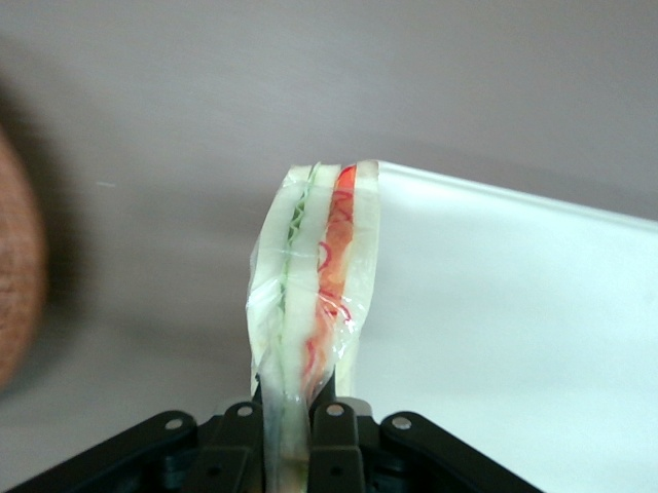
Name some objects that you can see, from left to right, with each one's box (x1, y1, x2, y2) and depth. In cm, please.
1. brown wicker basket: [0, 131, 46, 388]; 23.2 cm
2. white tray: [0, 163, 658, 493]; 30.8 cm

